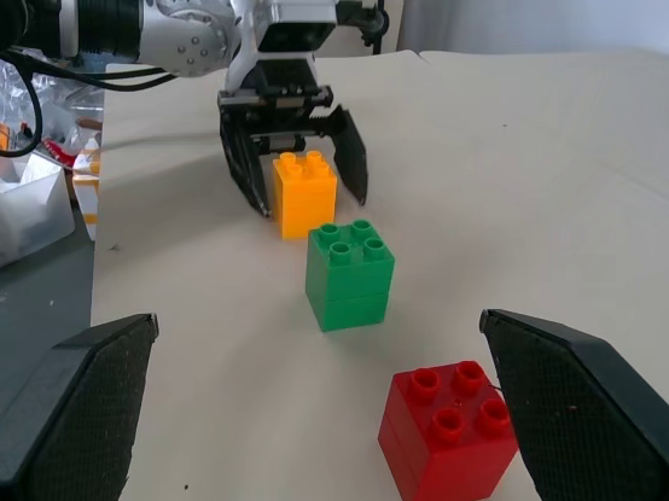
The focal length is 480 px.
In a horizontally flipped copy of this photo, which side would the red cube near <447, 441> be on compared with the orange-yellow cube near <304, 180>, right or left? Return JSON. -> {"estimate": "left"}
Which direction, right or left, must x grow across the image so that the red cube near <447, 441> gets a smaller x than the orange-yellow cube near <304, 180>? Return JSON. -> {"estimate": "left"}
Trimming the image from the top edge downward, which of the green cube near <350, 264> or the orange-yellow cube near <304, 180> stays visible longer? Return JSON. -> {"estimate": "the green cube"}
